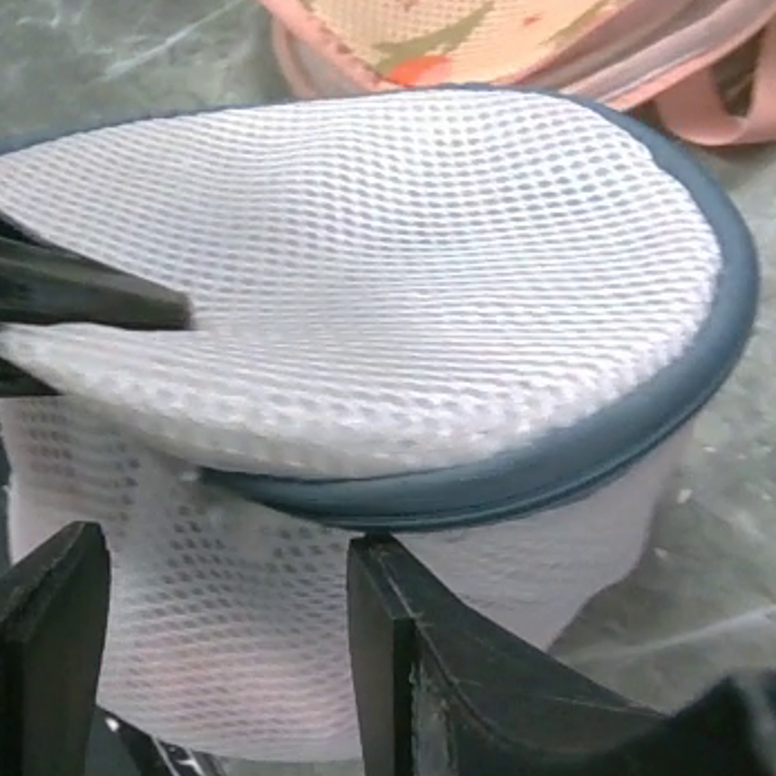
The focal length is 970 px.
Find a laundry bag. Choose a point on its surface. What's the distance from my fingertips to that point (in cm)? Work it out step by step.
Where the fingertips would meet: at (225, 549), depth: about 14.9 cm
Laundry bag: at (459, 253), depth: about 17.7 cm
Ahead = object depth - fingertip depth = 17.7 - 14.9 = 2.8 cm
Right of the fingertips: about 4.1 cm
Down from the fingertips: about -5.0 cm
Distance = sqrt(ahead^2 + right^2 + down^2) = sqrt(2.8^2 + 4.1^2 + (-5.0)^2) = 7.0 cm
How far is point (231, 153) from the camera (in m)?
0.200
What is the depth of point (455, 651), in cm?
9.1
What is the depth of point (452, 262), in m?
0.175
